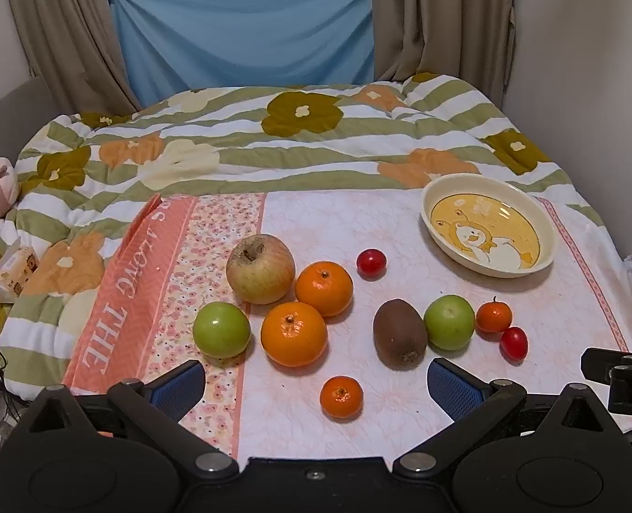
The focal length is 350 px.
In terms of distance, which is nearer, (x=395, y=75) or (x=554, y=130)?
(x=554, y=130)

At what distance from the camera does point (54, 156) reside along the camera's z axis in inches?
37.27

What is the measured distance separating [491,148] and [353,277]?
2.750 feet

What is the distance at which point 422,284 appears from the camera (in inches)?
15.38

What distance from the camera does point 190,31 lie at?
4.182 ft

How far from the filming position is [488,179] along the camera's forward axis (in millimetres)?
483

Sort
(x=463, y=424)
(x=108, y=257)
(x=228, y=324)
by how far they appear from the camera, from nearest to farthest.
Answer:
(x=463, y=424) < (x=228, y=324) < (x=108, y=257)

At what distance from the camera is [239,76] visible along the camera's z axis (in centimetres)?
146.7

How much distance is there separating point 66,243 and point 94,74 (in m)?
0.96

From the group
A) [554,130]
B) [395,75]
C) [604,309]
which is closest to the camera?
[604,309]

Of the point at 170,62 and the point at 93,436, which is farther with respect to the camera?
the point at 170,62

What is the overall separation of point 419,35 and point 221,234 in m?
1.21

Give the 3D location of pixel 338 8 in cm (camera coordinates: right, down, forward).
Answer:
(10.0, -113.5, 127.2)

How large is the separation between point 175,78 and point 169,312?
4.926 feet

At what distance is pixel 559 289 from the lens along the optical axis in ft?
1.22

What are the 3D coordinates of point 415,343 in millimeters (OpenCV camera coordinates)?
(92, 79, 302)

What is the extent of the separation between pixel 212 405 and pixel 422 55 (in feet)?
4.56

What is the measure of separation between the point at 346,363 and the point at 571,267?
35.7cm

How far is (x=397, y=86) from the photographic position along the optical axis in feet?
4.31

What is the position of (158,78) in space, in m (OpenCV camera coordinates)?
(-0.767, -0.892, 1.409)

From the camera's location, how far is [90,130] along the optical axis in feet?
3.70

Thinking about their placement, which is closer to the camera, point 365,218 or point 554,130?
point 365,218

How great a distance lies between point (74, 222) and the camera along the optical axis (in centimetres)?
83.0
